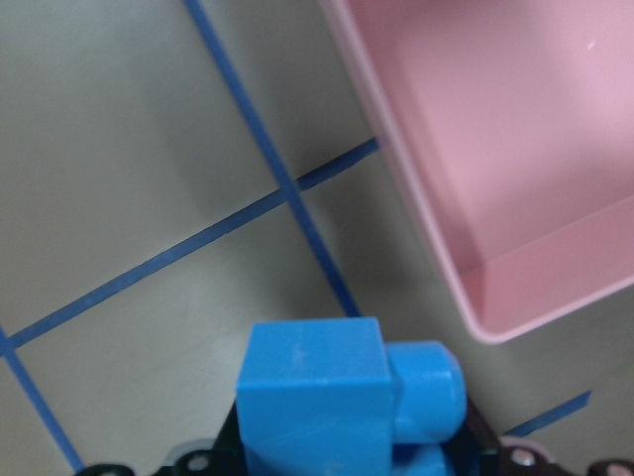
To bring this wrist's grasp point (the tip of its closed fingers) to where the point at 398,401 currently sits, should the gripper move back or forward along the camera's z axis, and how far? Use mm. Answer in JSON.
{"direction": "back", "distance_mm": 41}

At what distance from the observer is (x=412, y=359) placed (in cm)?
12.6

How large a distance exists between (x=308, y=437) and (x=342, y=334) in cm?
2.9

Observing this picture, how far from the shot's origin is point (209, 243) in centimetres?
33.6

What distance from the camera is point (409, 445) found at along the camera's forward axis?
11.7 cm

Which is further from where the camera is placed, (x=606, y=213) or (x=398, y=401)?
(x=606, y=213)

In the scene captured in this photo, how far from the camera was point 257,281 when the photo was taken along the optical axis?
1.111ft

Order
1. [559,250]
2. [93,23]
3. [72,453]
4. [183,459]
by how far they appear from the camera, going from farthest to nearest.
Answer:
[72,453]
[93,23]
[559,250]
[183,459]

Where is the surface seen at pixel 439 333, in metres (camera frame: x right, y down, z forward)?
(0.089, 0.069, 0.341)

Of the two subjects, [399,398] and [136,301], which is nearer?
[399,398]

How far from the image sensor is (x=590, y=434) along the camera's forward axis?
0.348 metres

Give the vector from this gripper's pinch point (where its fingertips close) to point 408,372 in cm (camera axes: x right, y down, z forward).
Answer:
(1.1, -2.2, -3.8)

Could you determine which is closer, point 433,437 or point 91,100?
point 433,437

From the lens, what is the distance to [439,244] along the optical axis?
0.239 m

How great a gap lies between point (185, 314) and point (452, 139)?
0.231 meters

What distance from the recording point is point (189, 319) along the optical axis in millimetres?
342

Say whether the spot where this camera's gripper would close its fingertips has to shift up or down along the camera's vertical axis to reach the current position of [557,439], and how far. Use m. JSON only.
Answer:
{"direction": "down", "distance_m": 0.095}

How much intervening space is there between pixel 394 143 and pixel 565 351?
22.0 cm

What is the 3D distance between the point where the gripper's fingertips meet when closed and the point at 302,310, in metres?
0.182

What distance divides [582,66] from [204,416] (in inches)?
14.60

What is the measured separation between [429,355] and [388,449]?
0.092ft

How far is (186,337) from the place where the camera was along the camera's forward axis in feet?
1.127

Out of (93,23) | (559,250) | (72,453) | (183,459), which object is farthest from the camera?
(72,453)

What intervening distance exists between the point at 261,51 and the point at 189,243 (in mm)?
145

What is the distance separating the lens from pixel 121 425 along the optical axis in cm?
35.1

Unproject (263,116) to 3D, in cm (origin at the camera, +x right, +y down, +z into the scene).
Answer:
(-4.0, -8.7, 32.5)

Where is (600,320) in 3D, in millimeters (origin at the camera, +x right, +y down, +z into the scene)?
(208, 60, 339)
